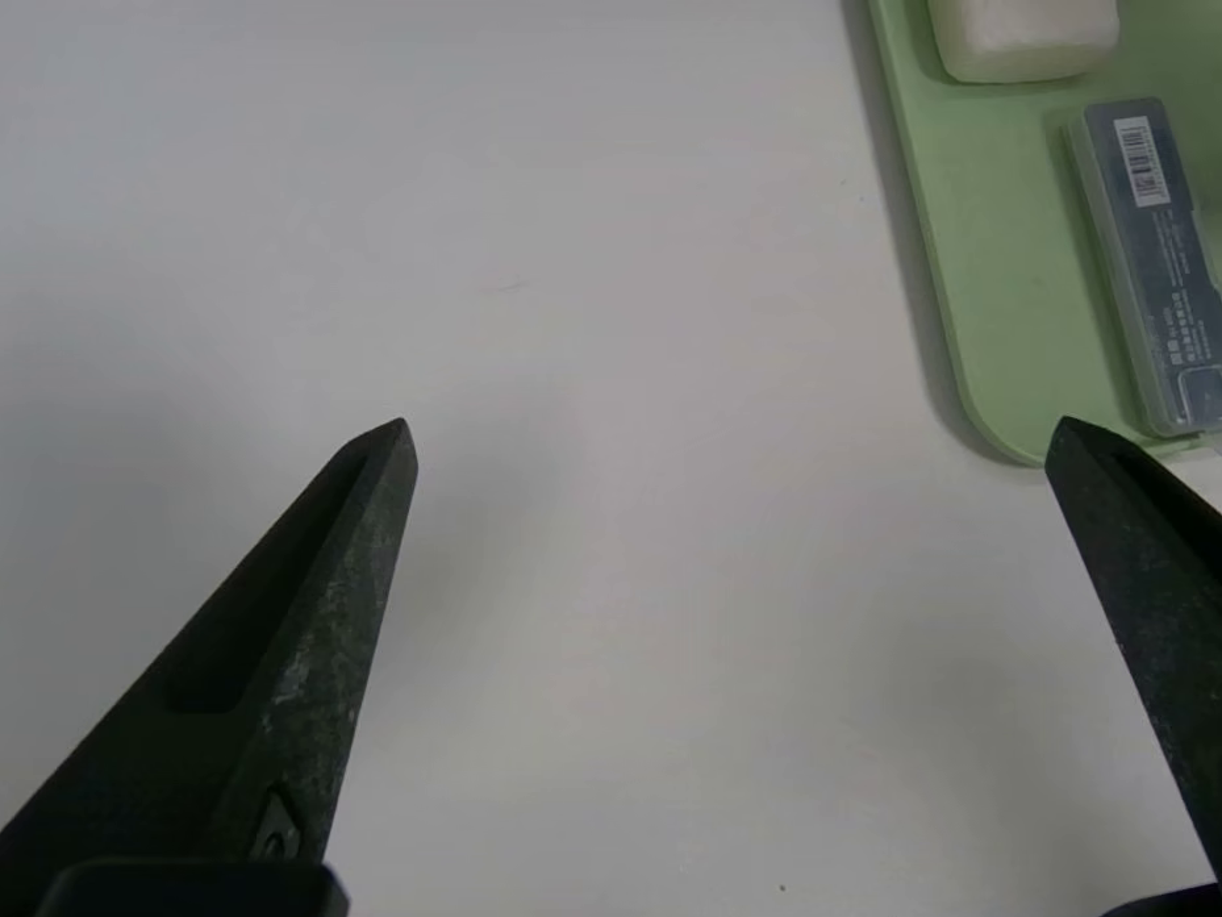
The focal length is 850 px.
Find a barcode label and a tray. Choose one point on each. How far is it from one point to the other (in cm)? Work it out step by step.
Barcode label: pixel (1143, 166), depth ≈ 30.6 cm
Tray: pixel (1213, 54), depth ≈ 33.3 cm
Gap in the image plane ≈ 6.9 cm
Depth gap = 33.3 − 30.6 = 2.7 cm
Distance = √(gap in the image plane² + depth gap²) = √(6.9² + 2.7²) = 7.4 cm
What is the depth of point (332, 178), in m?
0.30
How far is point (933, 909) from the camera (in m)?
0.27
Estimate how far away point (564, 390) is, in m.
0.29
